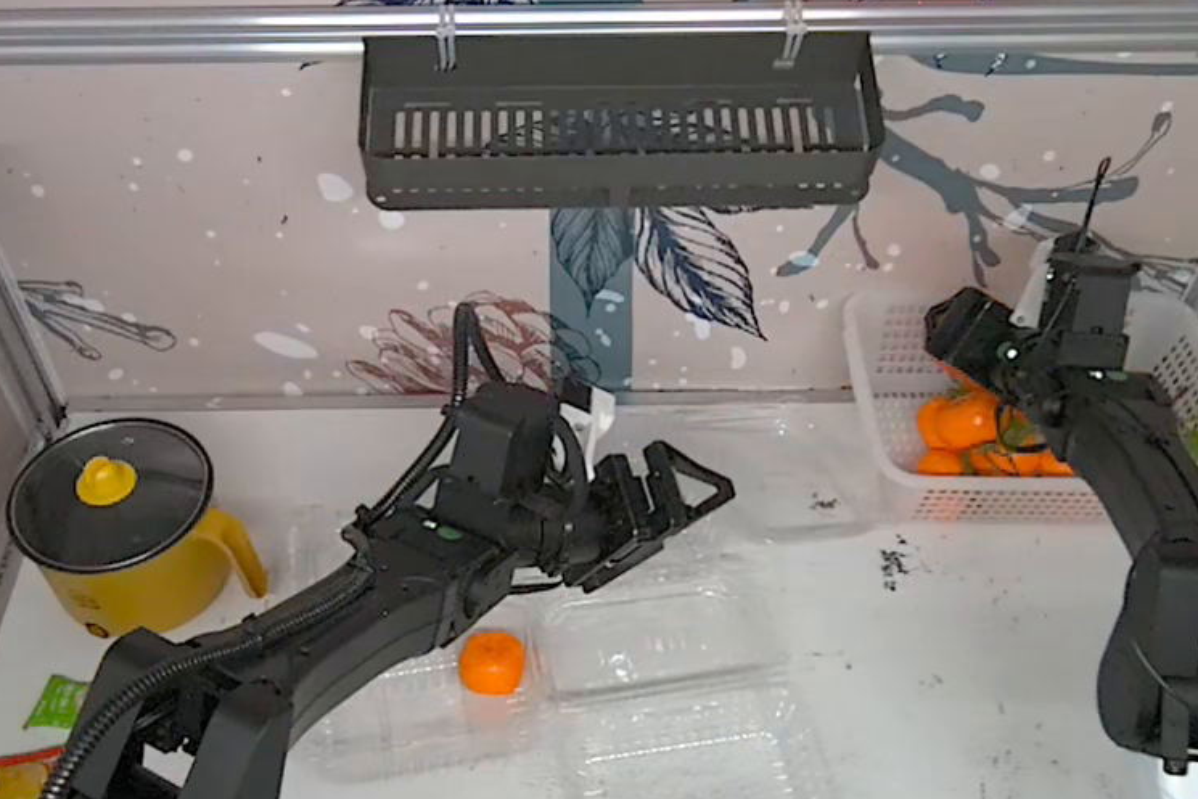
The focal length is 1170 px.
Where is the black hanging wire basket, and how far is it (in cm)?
(766, 116), 95.6 cm
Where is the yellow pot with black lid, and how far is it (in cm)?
(119, 520), 108.3 cm
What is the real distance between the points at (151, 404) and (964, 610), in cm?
85.6
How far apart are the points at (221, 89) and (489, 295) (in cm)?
32.1
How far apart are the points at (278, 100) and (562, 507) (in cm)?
49.3
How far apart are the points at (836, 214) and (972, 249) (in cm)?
14.8
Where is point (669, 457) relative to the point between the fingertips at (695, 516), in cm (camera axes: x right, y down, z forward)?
-2.8, -4.3, -8.1
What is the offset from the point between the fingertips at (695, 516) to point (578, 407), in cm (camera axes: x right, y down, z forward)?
-9.0, -8.1, -2.6
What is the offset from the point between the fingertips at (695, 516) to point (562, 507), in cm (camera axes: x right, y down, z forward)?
-10.4, -0.8, -11.4
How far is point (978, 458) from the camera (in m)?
1.107
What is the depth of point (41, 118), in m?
1.019
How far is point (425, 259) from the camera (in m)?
1.161
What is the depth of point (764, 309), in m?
1.208
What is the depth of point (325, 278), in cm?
116.9
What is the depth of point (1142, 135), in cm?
105.7
